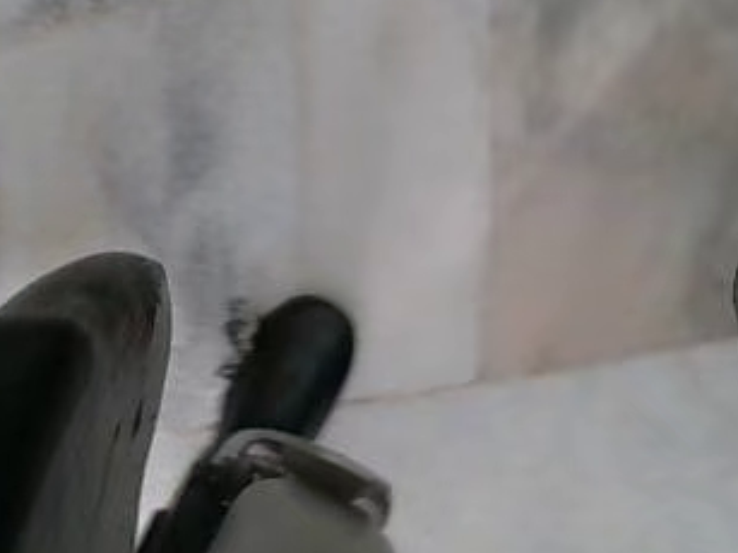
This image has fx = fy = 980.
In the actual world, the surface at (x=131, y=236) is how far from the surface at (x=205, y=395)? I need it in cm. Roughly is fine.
12cm

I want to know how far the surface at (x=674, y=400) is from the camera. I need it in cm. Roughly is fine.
67cm

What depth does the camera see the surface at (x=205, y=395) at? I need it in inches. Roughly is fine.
26in

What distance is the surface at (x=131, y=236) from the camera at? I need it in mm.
636mm

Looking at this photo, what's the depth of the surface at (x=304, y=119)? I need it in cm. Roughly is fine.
62cm

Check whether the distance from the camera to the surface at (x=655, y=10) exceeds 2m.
no

